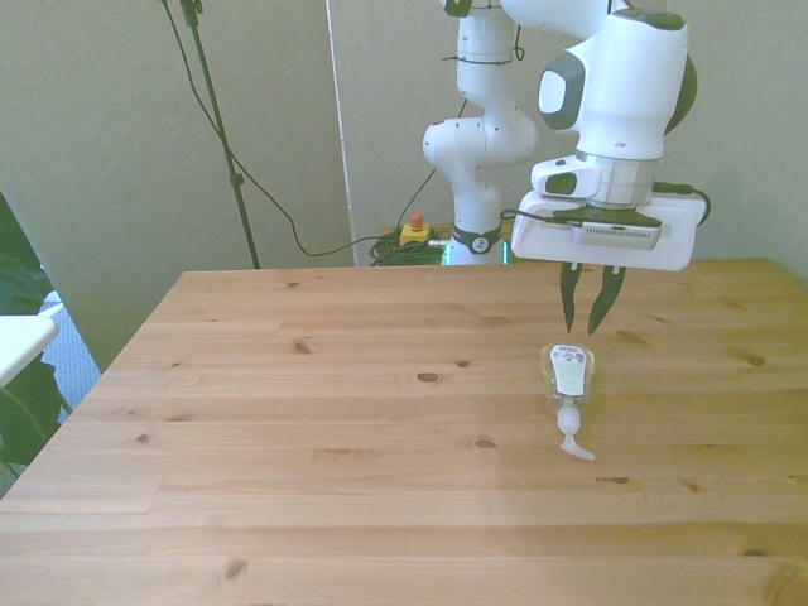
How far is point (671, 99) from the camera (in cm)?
47.6
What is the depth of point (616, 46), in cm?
46.9
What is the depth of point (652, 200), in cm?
54.5
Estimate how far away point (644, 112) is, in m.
0.48
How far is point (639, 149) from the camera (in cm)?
49.3
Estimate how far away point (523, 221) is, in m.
0.56
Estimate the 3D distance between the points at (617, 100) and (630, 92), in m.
0.01
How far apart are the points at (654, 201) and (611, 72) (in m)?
0.15
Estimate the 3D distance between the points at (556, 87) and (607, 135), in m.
0.09
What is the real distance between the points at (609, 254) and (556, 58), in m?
0.23
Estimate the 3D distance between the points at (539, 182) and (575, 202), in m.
0.04
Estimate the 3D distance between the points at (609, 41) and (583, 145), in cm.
9.7
